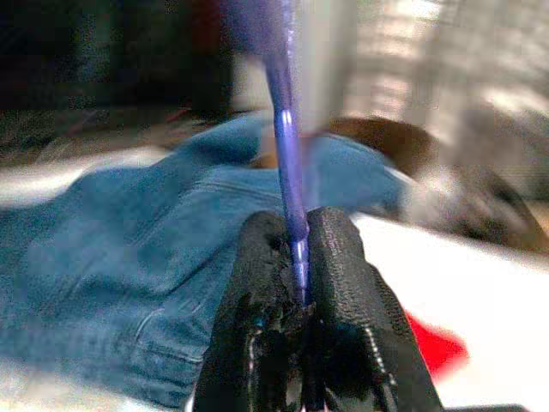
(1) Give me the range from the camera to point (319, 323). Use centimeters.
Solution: 6.1 centimeters
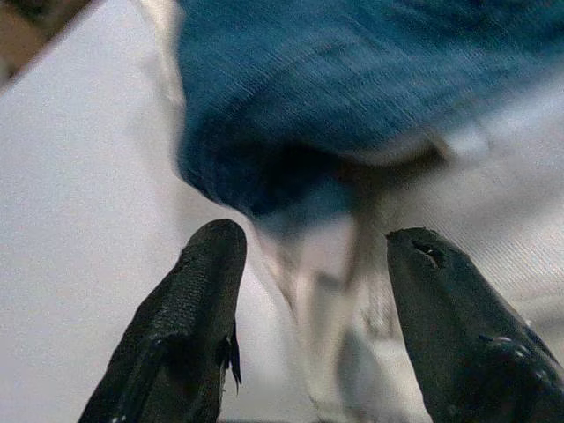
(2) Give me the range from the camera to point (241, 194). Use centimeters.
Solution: 11.9 centimeters
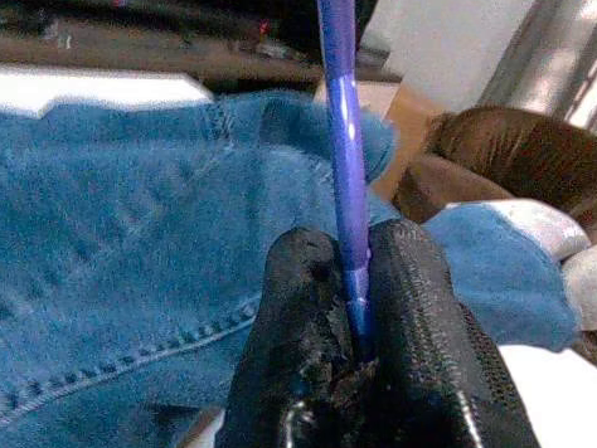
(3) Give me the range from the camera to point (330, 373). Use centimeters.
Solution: 6.1 centimeters
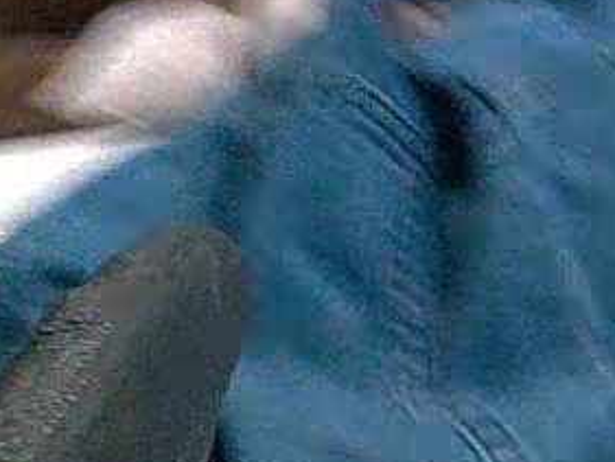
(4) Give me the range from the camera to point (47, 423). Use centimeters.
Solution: 6.8 centimeters
